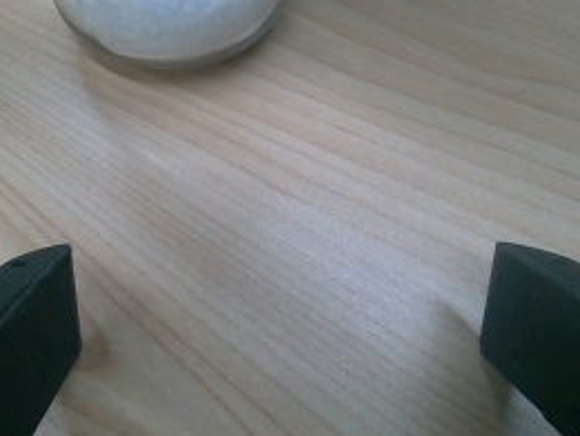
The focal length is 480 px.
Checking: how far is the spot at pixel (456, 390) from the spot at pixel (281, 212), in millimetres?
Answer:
Looks like 64mm.
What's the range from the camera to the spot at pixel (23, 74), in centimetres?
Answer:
The spot at pixel (23, 74) sits about 16cm away.
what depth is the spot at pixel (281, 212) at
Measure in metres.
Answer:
It's about 0.14m away.
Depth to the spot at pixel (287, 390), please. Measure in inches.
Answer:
I'd estimate 5in.
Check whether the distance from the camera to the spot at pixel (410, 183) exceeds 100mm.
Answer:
yep
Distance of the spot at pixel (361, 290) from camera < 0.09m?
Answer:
nope
